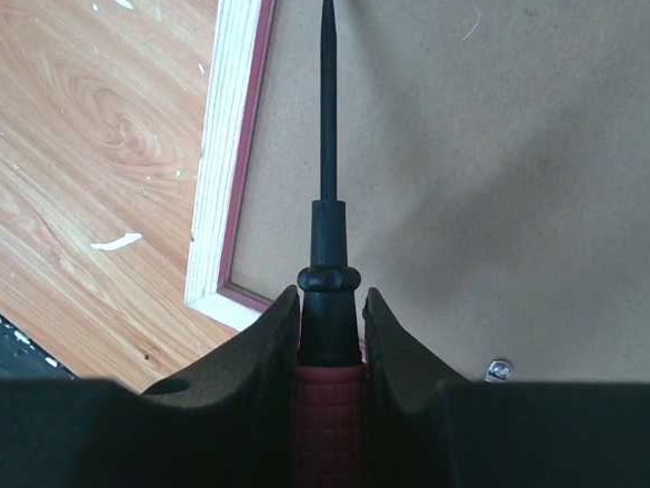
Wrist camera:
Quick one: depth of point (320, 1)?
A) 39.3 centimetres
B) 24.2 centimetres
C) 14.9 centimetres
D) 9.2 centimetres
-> C
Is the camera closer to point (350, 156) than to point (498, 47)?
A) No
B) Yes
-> A
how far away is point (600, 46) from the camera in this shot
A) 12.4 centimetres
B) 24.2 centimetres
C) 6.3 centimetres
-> A
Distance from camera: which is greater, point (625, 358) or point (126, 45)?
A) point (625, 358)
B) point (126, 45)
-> B
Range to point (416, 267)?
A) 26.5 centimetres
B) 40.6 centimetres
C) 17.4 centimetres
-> C
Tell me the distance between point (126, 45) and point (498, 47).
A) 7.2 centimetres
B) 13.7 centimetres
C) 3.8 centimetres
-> B
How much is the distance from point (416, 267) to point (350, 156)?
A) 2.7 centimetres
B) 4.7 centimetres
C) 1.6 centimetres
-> B
